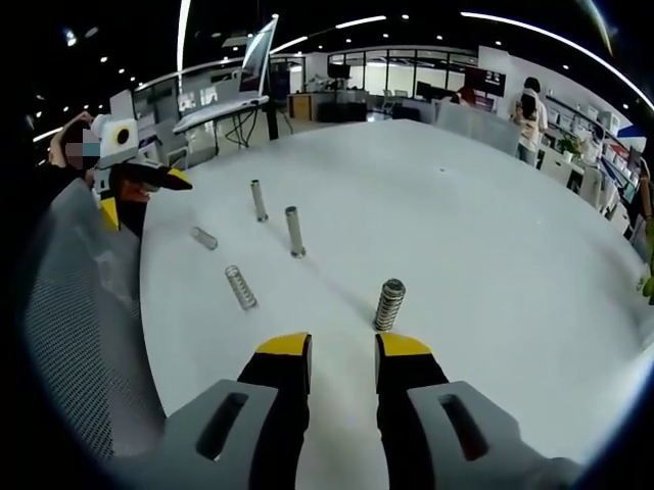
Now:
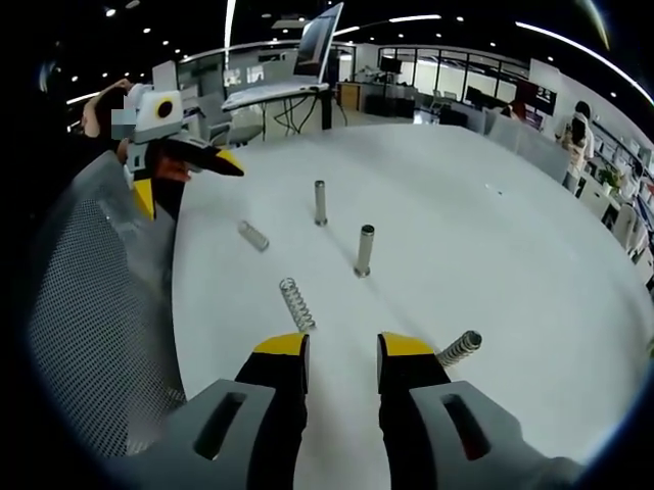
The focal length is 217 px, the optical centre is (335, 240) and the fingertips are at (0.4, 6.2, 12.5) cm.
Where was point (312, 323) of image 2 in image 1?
[254, 302]
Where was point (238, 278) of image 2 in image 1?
[193, 275]
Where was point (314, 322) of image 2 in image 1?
[256, 301]
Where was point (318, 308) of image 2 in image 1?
[260, 289]
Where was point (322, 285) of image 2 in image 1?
[263, 269]
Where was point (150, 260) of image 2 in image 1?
[120, 274]
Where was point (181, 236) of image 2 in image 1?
[145, 251]
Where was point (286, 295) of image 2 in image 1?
[232, 281]
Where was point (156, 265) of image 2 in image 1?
[126, 279]
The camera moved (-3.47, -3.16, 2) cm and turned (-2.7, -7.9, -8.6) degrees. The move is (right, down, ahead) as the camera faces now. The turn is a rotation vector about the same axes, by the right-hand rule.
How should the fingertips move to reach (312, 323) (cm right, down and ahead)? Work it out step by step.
Same point in image 1: (254, 302)
Lens distortion: small
Corrected for the turn = (254, 302) rotated by (2.7, 7.9, 8.6) degrees = (280, 279)
Disparity in y = 279 - 323 = -44 px
Pixels from centre = 279 - 240 = 39 px
Depth = (focal length · move down - pixels from centre · move ahead) / disparity = (217 · (-3.16) - 39 · 2) / (-44) = (-685.72 - 78) / (-44) = -763.72 / (-44) = 17.4 cm
Right of the camera ≈ -2.0 cm
Down from the camera ≈ 7.1 cm
Offset = (right, down, depth) - fingertips = (-2.0, 7.1, 17.4) - (0.4, 6.2, 12.5) = (-2.4, 0.9, 4.9) cm
If I closed now, would that point be between the fingertips? no
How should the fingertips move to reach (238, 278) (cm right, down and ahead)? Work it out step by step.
Same point in image 1: (193, 275)
Lens distortion: noticeable, but triangulation still works here
Corrected for the turn = (193, 275) rotated by (2.7, 7.9, 8.6) degrees = (230, 245)
Disparity in y = 245 - 278 = -33 px
Pixels from centre = 245 - 240 = 5 px
Depth = (focal length · move down - pixels from centre · move ahead) / disparity = (217 · (-3.16) - 5 · 2) / (-33) = (-685.72 - 10) / (-33) = -695.72 / (-33) = 21.1 cm
Right of the camera ≈ -10.3 cm
Down from the camera ≈ 4.0 cm
Offset = (right, down, depth) - fingertips = (-10.3, 4.0, 21.1) - (0.4, 6.2, 12.5) = (-10.7, -2.2, 8.6) cm
If I closed now, would that point be between the fingertips? no
